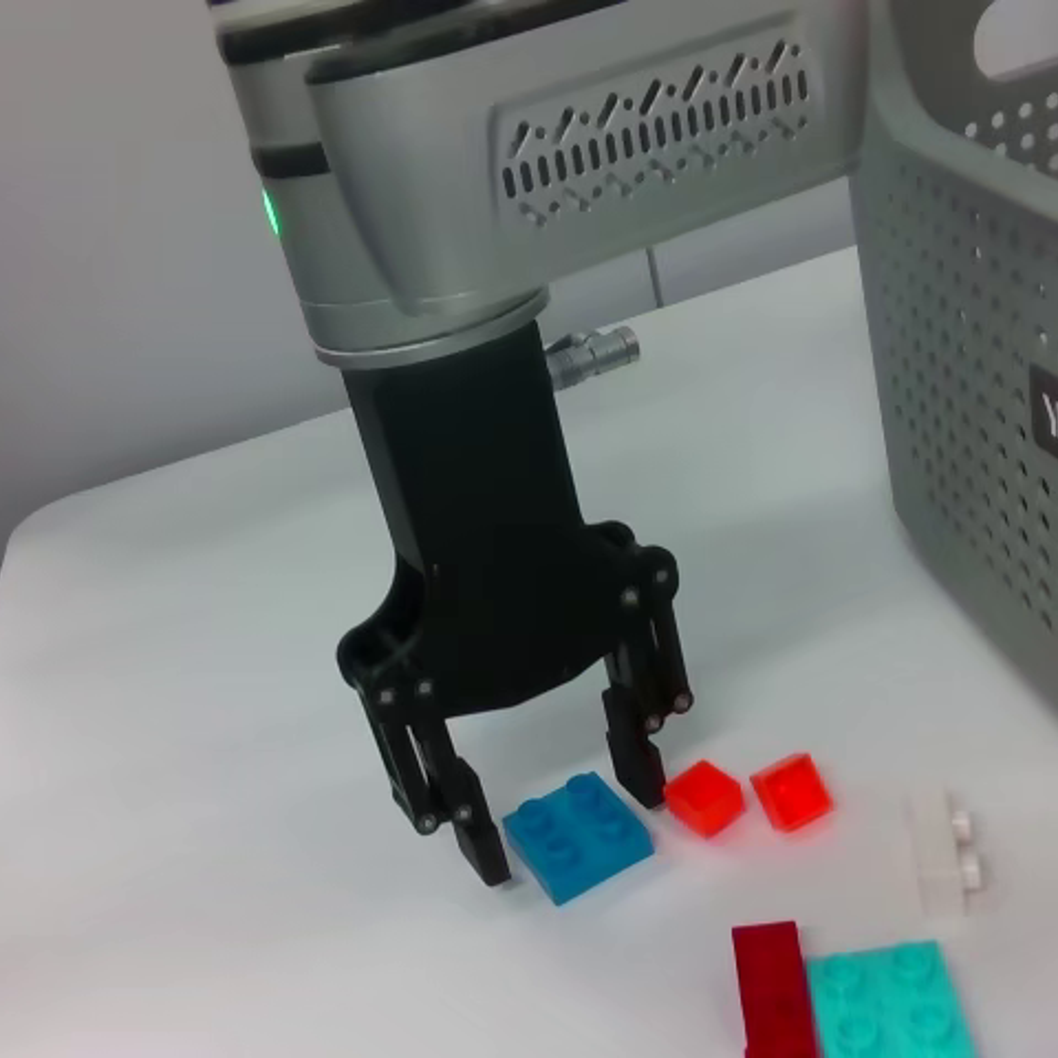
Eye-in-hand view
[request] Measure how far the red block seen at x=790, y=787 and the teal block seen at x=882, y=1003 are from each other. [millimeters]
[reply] Close to 71 mm.
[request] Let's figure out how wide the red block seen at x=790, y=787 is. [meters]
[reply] Looks like 0.017 m.
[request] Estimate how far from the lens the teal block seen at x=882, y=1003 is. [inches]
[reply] 11.9 in from the camera.
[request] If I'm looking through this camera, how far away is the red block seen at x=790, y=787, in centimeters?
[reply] Close to 36.3 cm.
